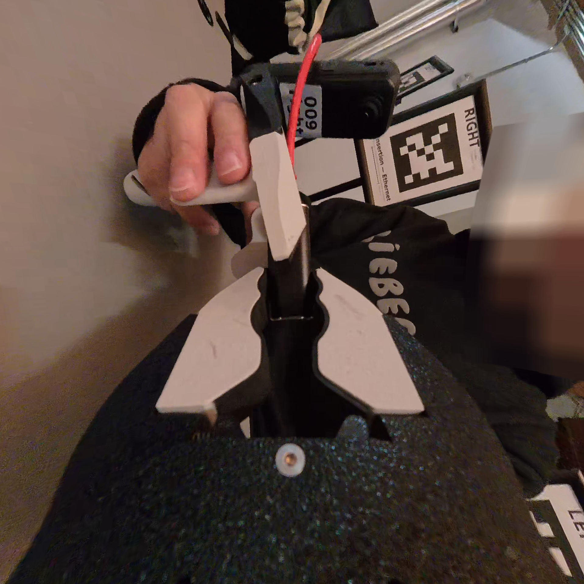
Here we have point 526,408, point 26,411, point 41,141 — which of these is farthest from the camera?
point 526,408

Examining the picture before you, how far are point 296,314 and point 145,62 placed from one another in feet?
0.958

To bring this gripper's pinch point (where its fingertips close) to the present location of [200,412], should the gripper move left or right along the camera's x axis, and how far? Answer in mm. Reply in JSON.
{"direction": "left", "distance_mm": 23}

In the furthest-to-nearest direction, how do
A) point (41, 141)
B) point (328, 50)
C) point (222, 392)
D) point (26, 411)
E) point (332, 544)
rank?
point (328, 50) → point (41, 141) → point (26, 411) → point (222, 392) → point (332, 544)

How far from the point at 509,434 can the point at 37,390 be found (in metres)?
0.452

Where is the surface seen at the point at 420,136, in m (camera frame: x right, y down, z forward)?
(0.336, -0.406, 0.639)

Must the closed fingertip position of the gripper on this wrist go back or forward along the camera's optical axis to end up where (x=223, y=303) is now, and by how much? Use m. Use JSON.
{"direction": "back", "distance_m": 0.044}

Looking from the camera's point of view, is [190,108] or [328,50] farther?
[328,50]

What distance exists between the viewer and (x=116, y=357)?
0.522ft

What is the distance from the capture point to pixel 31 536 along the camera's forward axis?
0.364 feet

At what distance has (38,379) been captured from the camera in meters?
0.123

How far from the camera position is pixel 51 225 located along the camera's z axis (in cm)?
14.0

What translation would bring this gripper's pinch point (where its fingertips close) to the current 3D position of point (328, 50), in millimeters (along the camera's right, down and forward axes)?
(459, -3009, 2926)

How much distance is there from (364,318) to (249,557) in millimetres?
70

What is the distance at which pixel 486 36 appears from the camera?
2.592m

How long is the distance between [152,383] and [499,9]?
451.5 cm

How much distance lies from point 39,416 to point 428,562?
0.169 metres

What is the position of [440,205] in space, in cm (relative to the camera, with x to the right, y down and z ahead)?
(147.3, -85.7, 243.4)

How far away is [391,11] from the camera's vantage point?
2870 mm

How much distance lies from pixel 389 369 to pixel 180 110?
143 millimetres

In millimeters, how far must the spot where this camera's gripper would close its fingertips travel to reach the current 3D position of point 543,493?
756

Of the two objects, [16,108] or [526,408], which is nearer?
[16,108]

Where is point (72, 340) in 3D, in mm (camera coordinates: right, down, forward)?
(-125, 28, 139)

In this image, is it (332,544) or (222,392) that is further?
(222,392)

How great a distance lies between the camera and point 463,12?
260.8 centimetres

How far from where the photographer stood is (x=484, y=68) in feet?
8.319

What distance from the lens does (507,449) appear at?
11.67 inches
